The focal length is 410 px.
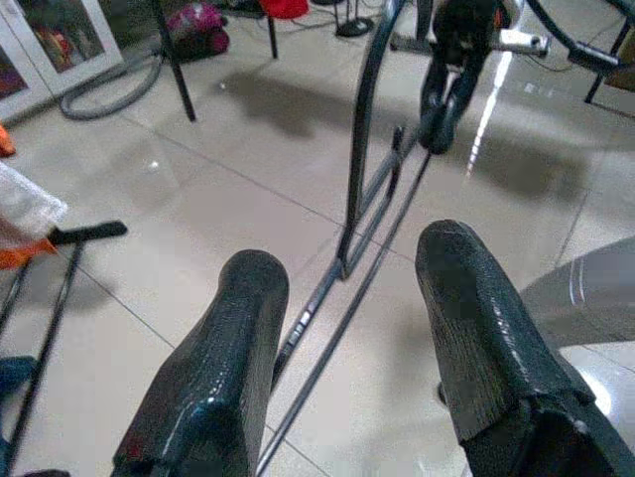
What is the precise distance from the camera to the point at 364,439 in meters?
0.83

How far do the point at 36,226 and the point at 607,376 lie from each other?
1225 mm

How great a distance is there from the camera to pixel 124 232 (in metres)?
1.20

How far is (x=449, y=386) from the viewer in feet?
0.27

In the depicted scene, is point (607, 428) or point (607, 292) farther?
point (607, 292)

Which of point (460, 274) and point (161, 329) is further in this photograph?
point (161, 329)

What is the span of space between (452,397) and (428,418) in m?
0.87

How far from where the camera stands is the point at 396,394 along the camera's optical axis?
0.89 m

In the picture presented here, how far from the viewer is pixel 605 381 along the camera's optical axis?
873 mm

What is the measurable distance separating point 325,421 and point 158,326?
0.47 metres

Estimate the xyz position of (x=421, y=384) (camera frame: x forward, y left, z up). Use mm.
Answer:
(899, -227, -316)

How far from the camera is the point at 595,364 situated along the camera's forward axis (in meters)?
0.90

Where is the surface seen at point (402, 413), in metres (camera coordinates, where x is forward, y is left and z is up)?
(0.862, -0.178, -0.367)

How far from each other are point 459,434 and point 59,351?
1.15m

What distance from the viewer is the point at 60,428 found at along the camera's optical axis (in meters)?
0.87

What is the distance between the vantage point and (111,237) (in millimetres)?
1196

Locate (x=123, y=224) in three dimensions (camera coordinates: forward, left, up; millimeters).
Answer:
(1196, 581, 53)

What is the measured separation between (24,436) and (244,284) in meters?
1.08

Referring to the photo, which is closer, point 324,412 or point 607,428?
point 607,428

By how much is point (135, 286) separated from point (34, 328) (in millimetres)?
258

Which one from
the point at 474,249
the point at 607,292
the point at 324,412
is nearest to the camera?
the point at 474,249

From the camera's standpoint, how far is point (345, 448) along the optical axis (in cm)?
82.7

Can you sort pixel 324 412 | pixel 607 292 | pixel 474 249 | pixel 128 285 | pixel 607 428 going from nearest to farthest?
pixel 607 428 → pixel 474 249 → pixel 607 292 → pixel 324 412 → pixel 128 285
